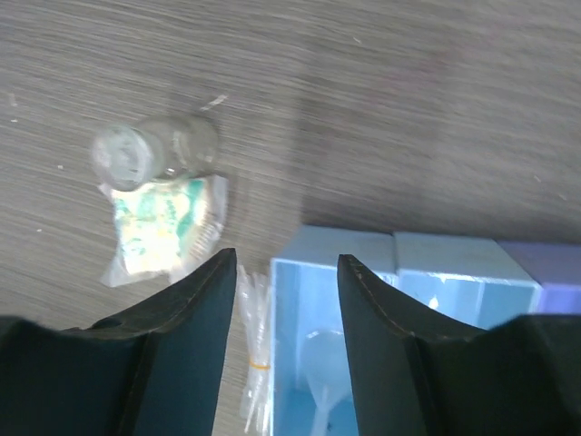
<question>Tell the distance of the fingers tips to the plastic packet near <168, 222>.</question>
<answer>About 16.0 cm from the plastic packet near <168, 222>.</answer>
